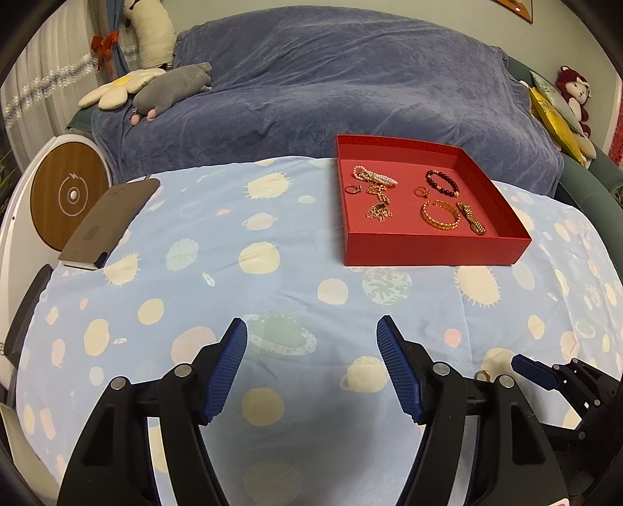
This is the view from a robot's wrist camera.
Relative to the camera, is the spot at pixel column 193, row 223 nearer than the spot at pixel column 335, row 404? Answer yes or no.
no
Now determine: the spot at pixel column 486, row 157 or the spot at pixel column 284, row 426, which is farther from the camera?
the spot at pixel column 486, row 157
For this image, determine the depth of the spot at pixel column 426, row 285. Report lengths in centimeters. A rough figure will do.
around 23 centimetres
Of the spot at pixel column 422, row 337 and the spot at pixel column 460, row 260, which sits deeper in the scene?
the spot at pixel column 460, row 260
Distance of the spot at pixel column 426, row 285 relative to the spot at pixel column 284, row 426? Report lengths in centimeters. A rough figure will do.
around 19 centimetres
